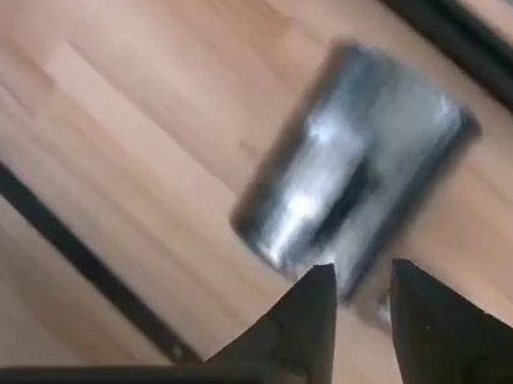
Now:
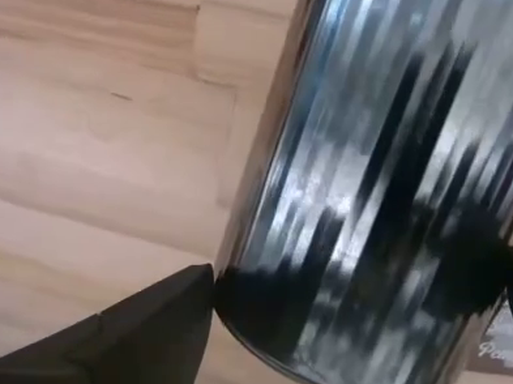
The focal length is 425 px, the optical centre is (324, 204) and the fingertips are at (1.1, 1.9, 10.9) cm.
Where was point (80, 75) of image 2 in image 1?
[192, 18]
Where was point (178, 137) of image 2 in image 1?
[232, 87]
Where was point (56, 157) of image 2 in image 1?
[148, 61]
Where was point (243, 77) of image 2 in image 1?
[288, 72]
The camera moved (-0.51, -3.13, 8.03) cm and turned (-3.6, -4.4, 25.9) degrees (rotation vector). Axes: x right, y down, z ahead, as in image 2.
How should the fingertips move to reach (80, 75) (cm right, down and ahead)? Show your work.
In image 1: (192, 18)
Lens distortion: small
With the camera's turn undone = (192, 18) rotated by (3.6, 4.4, -25.9) degrees = (150, 62)
Shift in x = 150 − 80 = 70 px
Pixels from centre = 150 − 324 = -174 px
Depth = (focal length × move right − pixels from centre × move ahead) / shift = (425 × (-0.51) − (-174) × 8.03) / 70 = (-216.75 − (-1397.22)) / 70 = 1180.47 / 70 = 16.9 cm
Right of the camera = (x − centre x) × depth / focal length = (80 − 324) × 16.9 / 425 = -9.7 cm
Down from the camera = (y − centre y) × depth / focal length = (75 − 204) × 16.9 / 425 = -5.1 cm
From the fingertips = (right, down, depth) − fingertips = (-9.7, -5.1, 16.9) − (1.1, 1.9, 10.9) = (-10.8, -7.0, 6.0) cm
Is that point where the fingertips would close? no
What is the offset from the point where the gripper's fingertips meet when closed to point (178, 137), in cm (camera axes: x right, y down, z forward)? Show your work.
In image 1: (232, 87)
Lens distortion: small
With the camera's turn undone = (232, 87) rotated by (3.6, 4.4, -25.9) degrees = (216, 106)
Shift in x = 216 − 178 = 38 px
Pixels from centre = 216 − 324 = -108 px
Depth = (focal length × move right − pixels from centre × move ahead) / shift = (425 × (-0.51) − (-108) × 8.03) / 38 = (-216.75 − (-867.24)) / 38 = 650.49 / 38 = 17.1 cm
Right of the camera = (x − centre x) × depth / focal length = (178 − 324) × 17.1 / 425 = -5.9 cm
Down from the camera = (y − centre y) × depth / focal length = (137 − 204) × 17.1 / 425 = -2.7 cm
From the fingertips = (right, down, depth) − fingertips = (-5.9, -2.7, 17.1) − (1.1, 1.9, 10.9) = (-7.0, -4.6, 6.2) cm
Is that point where the fingertips would close? no
